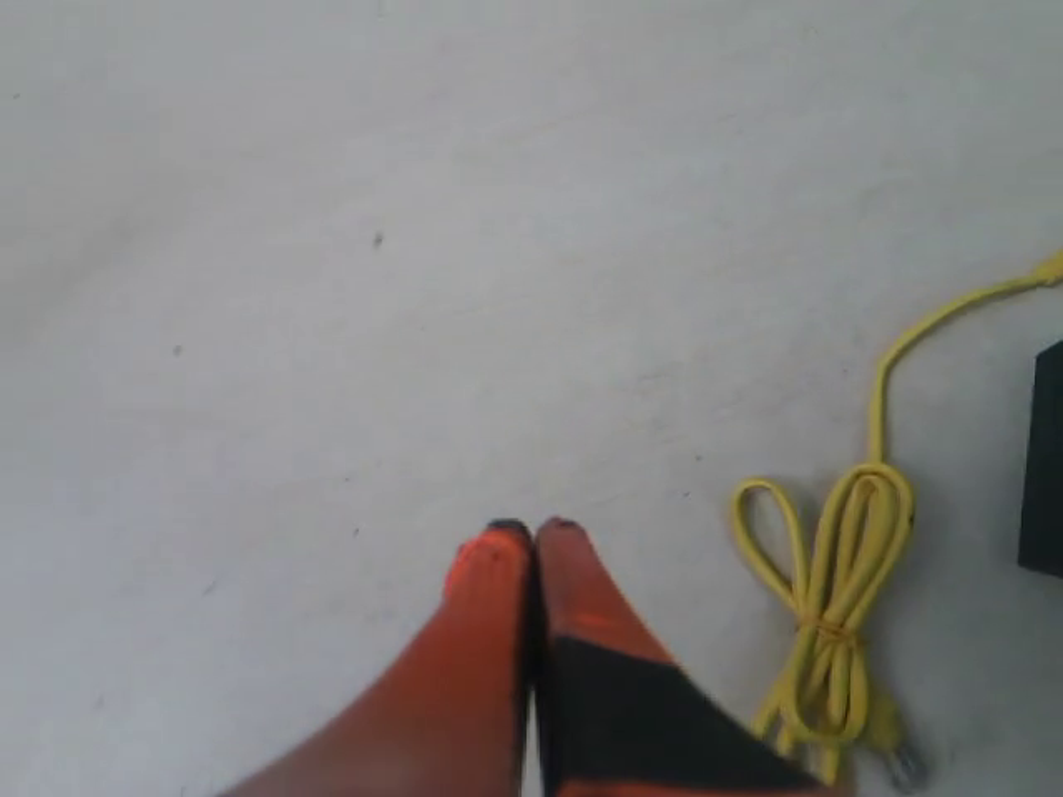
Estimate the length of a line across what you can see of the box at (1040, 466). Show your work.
True size ≈ 8.2 cm
Edge pixels: (1040, 352), (1040, 572)
Apparent size = 572 − 352 = 220 px
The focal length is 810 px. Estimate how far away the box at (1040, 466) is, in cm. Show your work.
Depth = focal length × true size ÷ apparent size = 810 × 8.2 ÷ 220 = 30.2 cm
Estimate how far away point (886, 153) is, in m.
0.343
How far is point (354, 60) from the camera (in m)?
0.353
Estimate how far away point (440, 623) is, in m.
0.086
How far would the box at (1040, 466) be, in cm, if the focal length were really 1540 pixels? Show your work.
Depth = focal length × true size ÷ apparent size = 1540 × 8.2 ÷ 220 = 57.4 cm
